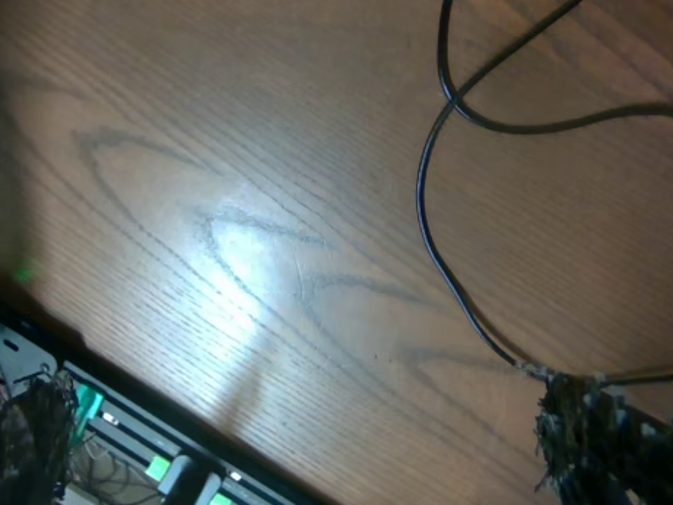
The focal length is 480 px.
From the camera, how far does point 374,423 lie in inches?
15.49

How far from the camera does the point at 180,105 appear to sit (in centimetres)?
34.1

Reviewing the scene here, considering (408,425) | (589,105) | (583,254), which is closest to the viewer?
(589,105)

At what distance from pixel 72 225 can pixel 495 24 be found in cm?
35.0

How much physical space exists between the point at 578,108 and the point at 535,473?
0.277 m

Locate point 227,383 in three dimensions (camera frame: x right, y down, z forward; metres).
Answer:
(-0.094, 0.112, 0.399)

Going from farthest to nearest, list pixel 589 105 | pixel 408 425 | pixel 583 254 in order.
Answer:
pixel 408 425, pixel 583 254, pixel 589 105

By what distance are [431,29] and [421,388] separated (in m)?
0.262

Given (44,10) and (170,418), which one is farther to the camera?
(170,418)

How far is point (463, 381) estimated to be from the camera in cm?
37.6

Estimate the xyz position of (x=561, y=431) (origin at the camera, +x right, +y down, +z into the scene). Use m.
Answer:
(0.041, 0.033, 0.092)

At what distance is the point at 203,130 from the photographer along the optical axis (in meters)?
0.345

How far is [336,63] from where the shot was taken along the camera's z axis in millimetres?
324

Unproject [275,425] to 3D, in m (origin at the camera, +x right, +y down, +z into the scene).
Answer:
(-0.053, 0.149, 0.404)

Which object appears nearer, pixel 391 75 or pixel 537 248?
pixel 391 75

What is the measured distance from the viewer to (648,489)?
7.1 cm

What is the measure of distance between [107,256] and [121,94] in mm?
131

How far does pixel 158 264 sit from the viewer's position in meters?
0.377

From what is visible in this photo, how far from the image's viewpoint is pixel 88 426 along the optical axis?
0.407 metres

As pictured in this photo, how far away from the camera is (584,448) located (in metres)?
0.085

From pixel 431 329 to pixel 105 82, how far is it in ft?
1.015

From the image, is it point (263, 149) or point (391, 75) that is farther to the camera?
point (263, 149)
